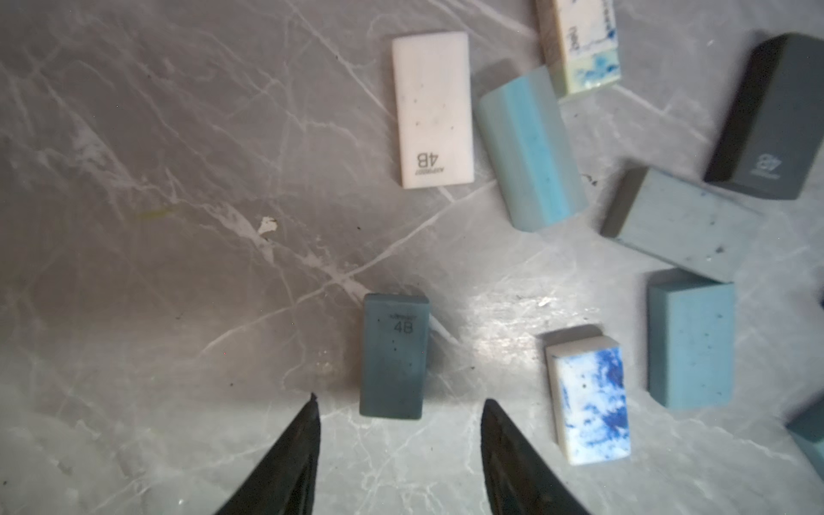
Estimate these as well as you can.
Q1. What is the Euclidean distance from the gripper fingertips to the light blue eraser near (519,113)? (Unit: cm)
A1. about 9.8cm

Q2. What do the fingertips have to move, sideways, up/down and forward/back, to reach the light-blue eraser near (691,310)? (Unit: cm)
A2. 10.3cm right, 2.4cm up, 2.1cm forward

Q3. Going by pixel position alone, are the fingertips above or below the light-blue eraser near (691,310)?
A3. below

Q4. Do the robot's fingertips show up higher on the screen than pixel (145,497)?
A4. yes

